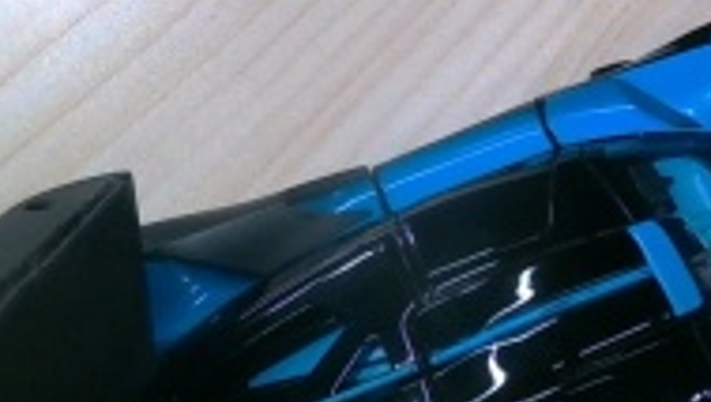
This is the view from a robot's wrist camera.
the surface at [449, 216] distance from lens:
0.099 m
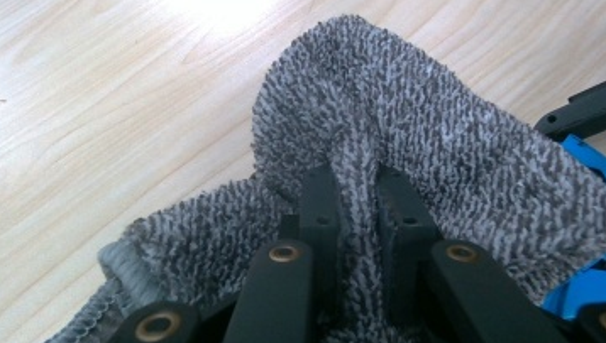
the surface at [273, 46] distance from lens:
0.191 m
